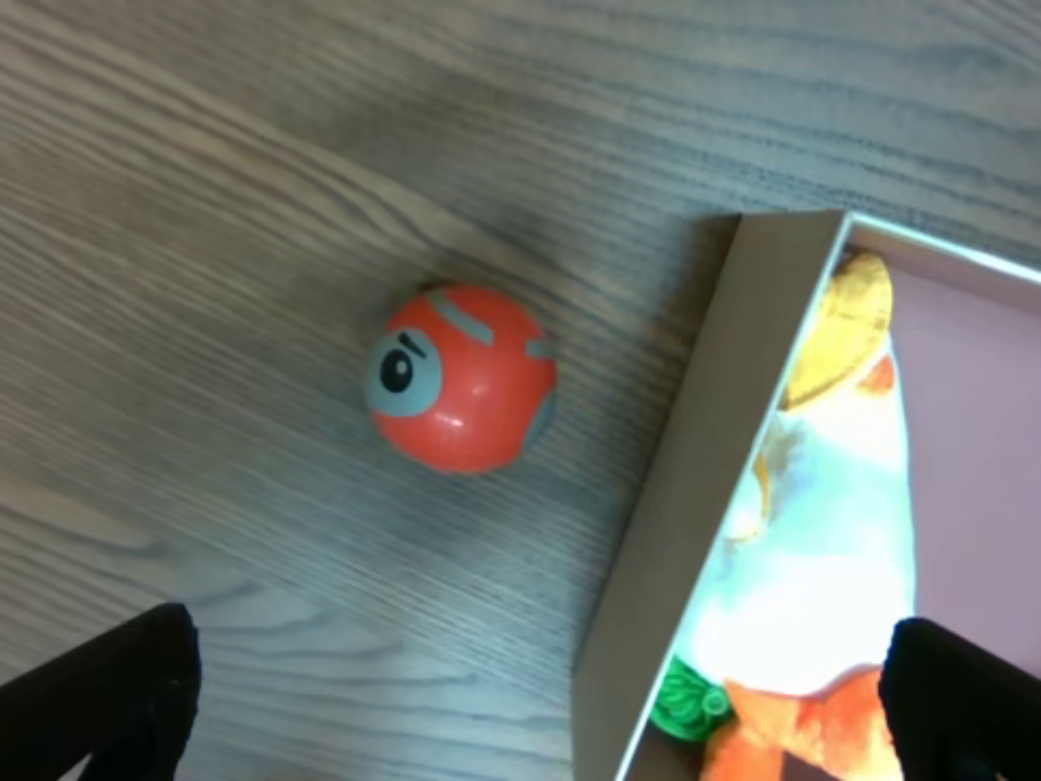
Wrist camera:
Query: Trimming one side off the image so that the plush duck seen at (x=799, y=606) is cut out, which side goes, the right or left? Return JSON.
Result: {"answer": "right"}
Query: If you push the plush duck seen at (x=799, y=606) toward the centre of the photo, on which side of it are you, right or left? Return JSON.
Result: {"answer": "right"}
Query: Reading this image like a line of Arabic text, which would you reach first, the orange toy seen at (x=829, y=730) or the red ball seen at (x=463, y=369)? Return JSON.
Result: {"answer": "the orange toy"}
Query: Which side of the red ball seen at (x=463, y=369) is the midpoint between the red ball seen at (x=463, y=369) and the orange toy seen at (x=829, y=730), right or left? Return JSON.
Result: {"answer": "right"}
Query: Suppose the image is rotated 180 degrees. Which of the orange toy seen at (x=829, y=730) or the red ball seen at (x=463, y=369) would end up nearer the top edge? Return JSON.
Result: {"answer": "the orange toy"}
